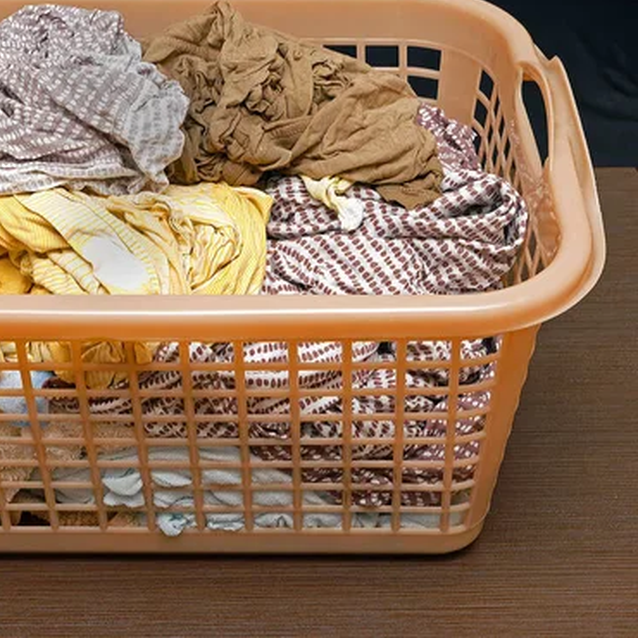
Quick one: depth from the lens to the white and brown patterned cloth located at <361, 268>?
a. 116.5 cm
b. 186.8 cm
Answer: a
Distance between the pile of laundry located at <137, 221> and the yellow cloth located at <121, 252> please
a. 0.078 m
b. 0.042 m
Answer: b
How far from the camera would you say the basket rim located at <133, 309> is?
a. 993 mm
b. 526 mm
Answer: a
